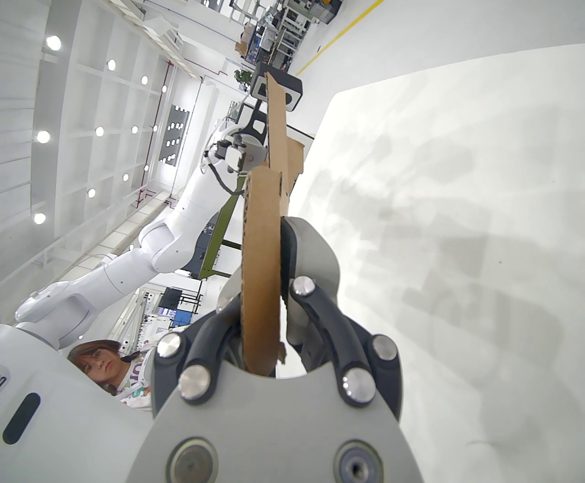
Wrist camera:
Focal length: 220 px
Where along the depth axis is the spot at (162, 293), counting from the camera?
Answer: Approximately 536.7 cm.
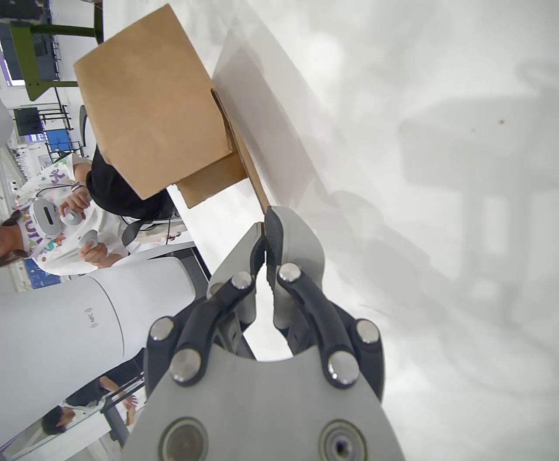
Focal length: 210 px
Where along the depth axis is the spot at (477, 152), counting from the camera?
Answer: Approximately 8.4 cm.
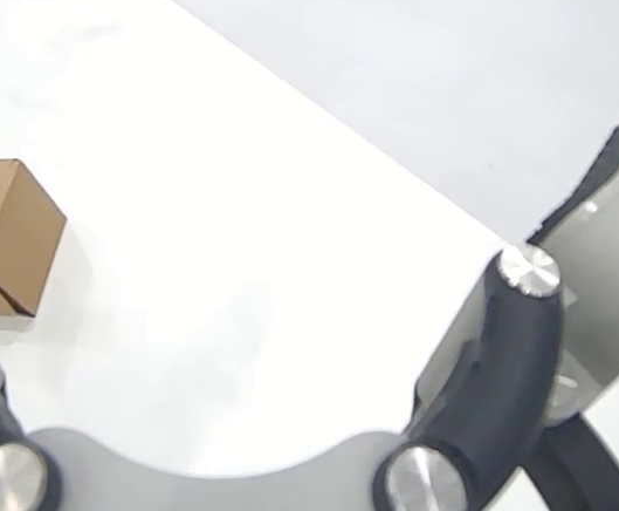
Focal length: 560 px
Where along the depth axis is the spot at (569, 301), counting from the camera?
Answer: Approximately 9.2 cm.
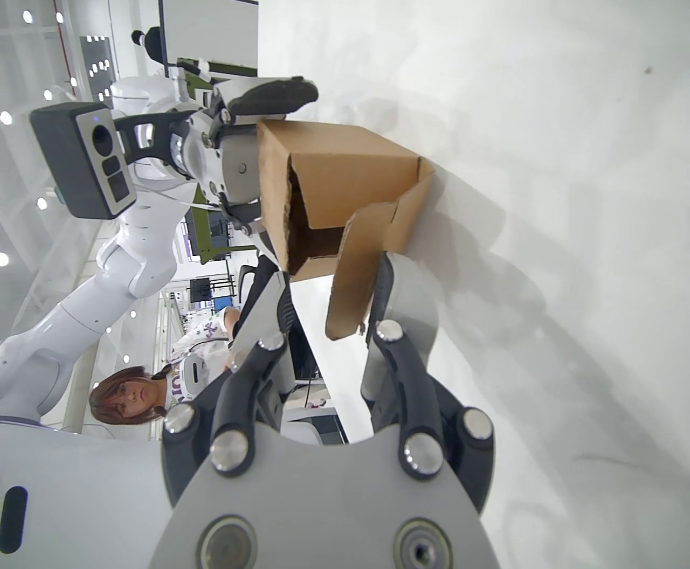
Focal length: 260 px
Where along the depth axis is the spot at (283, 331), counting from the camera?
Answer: Approximately 9.9 cm.
